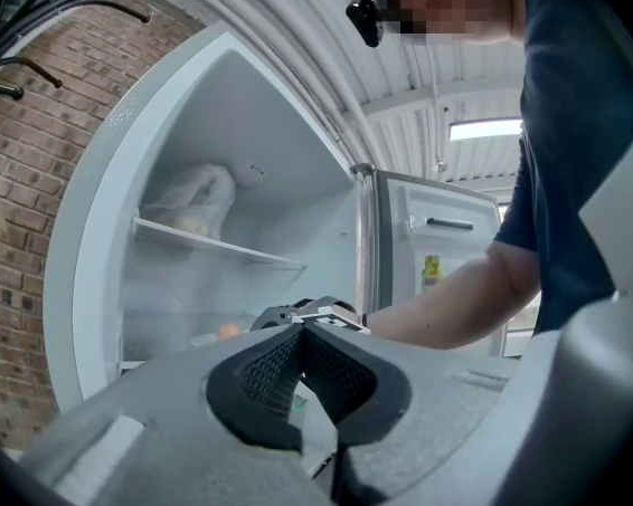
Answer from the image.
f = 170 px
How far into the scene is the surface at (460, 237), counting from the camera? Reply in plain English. Estimated at 36.5 cm.
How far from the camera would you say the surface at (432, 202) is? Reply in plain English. 39.8 cm or so.
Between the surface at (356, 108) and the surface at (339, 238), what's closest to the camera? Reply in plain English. The surface at (339, 238) is nearer the lens.
